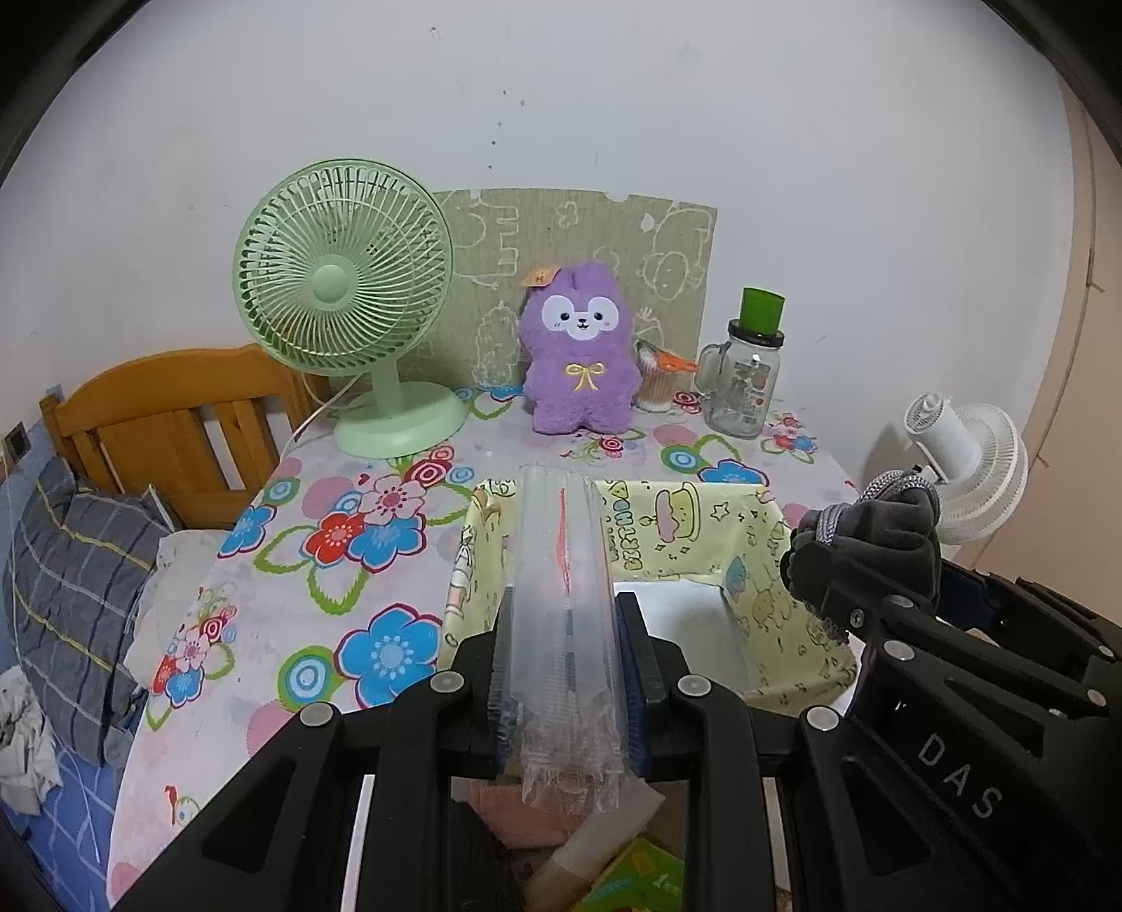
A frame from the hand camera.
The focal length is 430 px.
Question: Hey, how wide's the purple plush at 583,348?
Answer: 0.128m

Question: Find the distance between the green printed board at 674,253 and the camera.
Answer: 0.510m

Question: Which is the more distant of the green fan at 344,295 and the purple plush at 583,348?
Answer: The purple plush

Question: Give me the direct distance from the green fan at 344,295 to the green printed board at 674,253.
Answer: 0.422m

